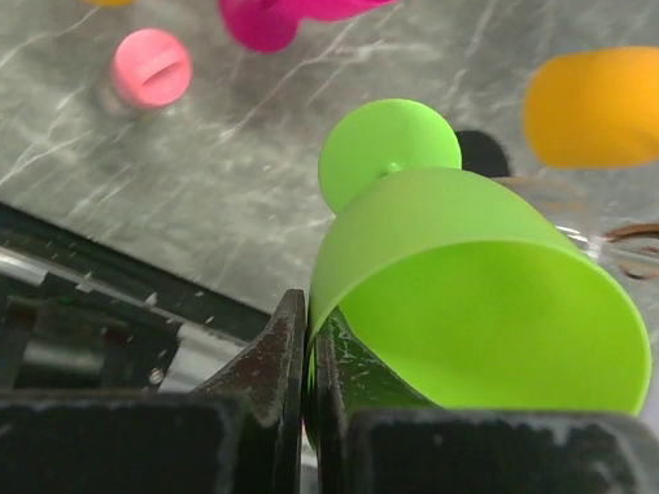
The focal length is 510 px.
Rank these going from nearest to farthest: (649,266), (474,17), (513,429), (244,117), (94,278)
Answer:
(513,429) → (649,266) → (94,278) → (244,117) → (474,17)

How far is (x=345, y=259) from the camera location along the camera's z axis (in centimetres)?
12.1

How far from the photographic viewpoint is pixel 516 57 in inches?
22.75

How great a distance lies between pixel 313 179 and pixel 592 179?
1.366ft

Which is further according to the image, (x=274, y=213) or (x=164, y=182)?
(x=274, y=213)

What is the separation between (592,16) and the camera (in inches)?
24.76

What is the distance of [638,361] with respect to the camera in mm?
120

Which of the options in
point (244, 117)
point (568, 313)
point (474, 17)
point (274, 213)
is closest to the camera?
point (568, 313)

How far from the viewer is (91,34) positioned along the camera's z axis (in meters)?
0.367

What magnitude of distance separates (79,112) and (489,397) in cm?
35.0

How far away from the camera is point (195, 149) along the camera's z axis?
418 mm

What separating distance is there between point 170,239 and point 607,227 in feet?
1.949

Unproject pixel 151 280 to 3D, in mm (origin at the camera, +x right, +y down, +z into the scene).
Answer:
(-153, 29, 431)

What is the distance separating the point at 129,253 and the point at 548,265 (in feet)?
1.107

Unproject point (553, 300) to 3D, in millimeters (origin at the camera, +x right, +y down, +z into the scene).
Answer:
(68, 16, 156)

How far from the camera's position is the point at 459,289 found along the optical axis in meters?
0.191

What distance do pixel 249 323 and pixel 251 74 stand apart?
224 millimetres

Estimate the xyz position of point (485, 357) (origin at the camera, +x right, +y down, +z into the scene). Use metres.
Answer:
(0.052, 0.037, 0.171)

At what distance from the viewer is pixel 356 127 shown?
0.636 feet

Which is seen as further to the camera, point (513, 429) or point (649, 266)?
point (649, 266)

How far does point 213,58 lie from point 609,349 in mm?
375

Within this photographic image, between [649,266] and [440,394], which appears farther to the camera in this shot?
[649,266]

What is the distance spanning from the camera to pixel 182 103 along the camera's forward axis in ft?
1.333
